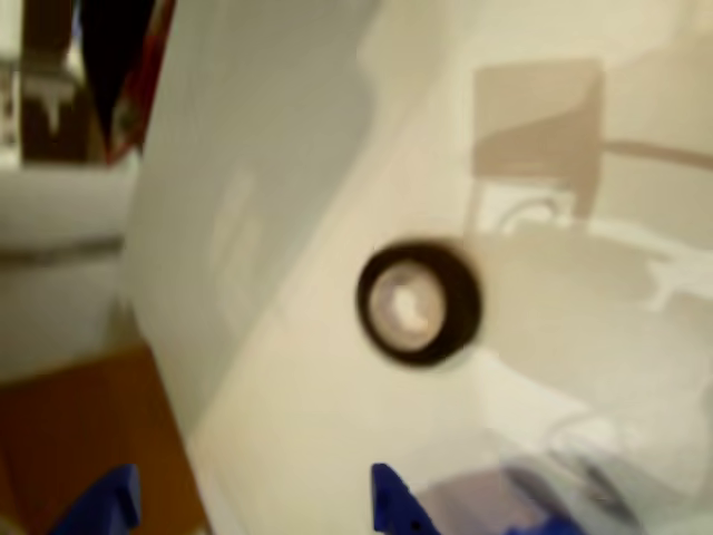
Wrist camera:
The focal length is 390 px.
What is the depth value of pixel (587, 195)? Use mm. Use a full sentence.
Pixel (587, 195) sits 174 mm from the camera.

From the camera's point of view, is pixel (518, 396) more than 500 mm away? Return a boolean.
false

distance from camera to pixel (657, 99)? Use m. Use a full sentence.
Pixel (657, 99) sits 0.150 m from the camera.

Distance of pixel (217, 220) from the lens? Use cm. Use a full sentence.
Pixel (217, 220) is at a depth of 40.0 cm.

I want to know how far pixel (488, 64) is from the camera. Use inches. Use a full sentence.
In this image, the depth of pixel (488, 64) is roughly 7.5 in.

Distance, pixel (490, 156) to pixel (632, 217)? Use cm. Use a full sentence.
The estimated distance from pixel (632, 217) to pixel (490, 156) is 7.0 cm.

